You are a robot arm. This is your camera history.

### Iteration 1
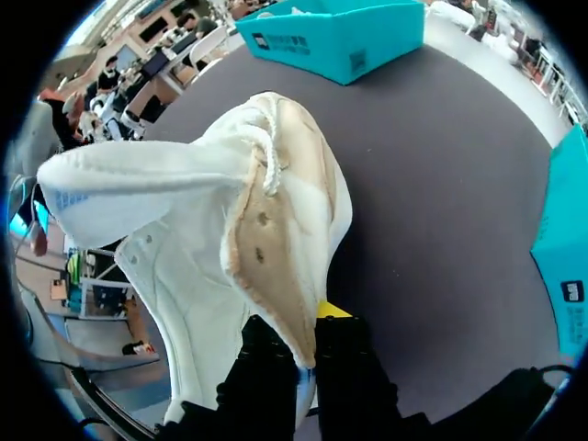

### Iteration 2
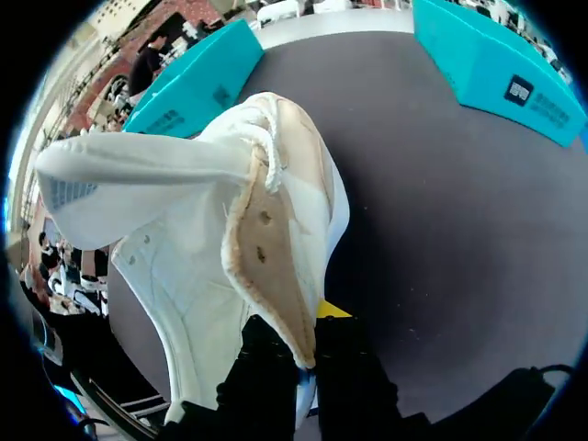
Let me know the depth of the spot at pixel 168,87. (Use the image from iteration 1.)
I'd say 127.6 centimetres.
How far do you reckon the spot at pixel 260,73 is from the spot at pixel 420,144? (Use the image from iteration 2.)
roughly 37.8 centimetres
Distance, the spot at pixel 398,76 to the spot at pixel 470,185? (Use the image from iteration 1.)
That's roughly 23.7 centimetres.
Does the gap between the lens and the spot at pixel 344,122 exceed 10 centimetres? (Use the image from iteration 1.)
Yes
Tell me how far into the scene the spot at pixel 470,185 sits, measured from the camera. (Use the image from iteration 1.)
18.4 centimetres or so.
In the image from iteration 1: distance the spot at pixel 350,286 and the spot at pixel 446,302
~12.0 centimetres
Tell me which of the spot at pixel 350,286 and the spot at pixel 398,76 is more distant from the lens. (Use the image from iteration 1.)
The spot at pixel 398,76 is deeper.
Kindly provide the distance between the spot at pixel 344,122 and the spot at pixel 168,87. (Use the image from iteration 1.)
The distance is about 231.3 centimetres.
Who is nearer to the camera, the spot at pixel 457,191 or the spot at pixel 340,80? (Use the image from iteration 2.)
the spot at pixel 457,191
